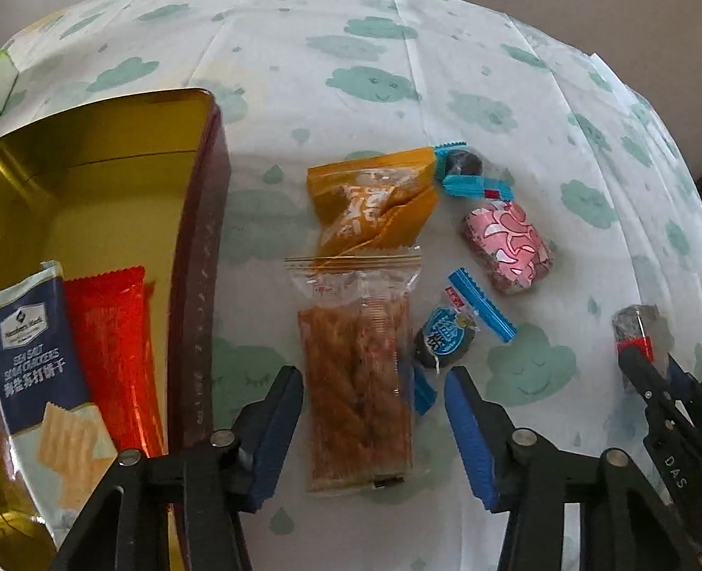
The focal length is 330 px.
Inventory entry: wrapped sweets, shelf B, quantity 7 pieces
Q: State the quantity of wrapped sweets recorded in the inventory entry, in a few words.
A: 7 pieces
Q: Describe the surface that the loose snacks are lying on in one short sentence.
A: They are lying on a white cloth printed with pale green clouds and drops.
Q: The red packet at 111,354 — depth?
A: 4.5 in.
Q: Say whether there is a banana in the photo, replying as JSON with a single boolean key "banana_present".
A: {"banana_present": false}
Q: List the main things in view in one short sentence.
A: An open tin holding snack packets, several wrapped snacks and sweets on a cloth, and black gripper jaws are in view.
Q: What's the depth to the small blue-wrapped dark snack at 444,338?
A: 5.3 in.
